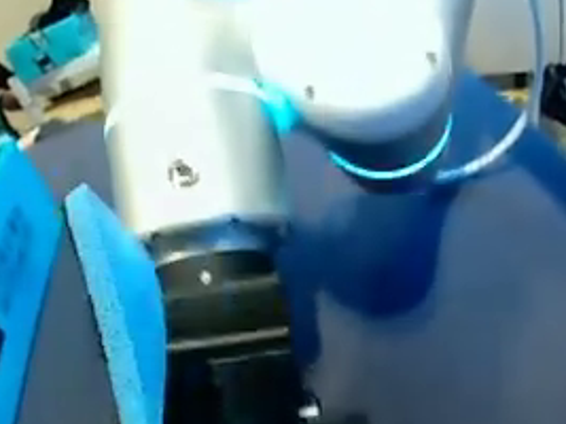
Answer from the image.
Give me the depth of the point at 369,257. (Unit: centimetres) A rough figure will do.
41 cm
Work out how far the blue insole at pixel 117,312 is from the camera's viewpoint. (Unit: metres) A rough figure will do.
0.09 m
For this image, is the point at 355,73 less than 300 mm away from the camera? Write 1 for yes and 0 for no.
1
